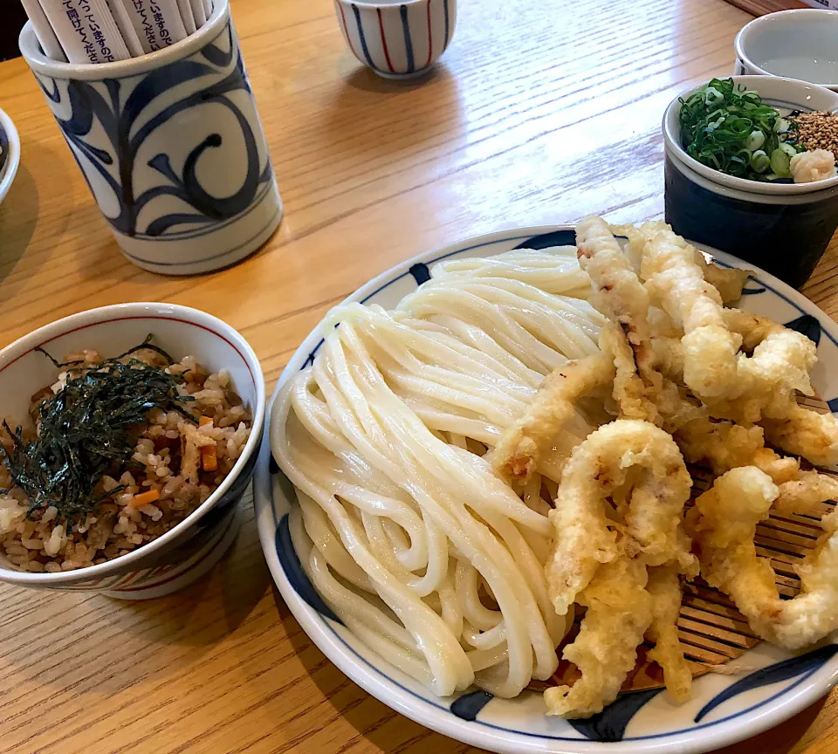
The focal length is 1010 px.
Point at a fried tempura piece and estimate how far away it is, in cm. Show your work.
Location: (618, 555)
Edge pixels: (594, 712), (634, 421)
Size in pixels = √((634 − 594)² + (712 − 421)²) = 294 px
True size ≈ 10.5 cm
Distance from the camera = focal length × true size ÷ size in pixels = 1010 × 10.5 ÷ 294 = 36.1 cm
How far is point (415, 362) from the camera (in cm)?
44.0
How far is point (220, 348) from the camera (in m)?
0.442
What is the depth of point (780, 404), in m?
0.398
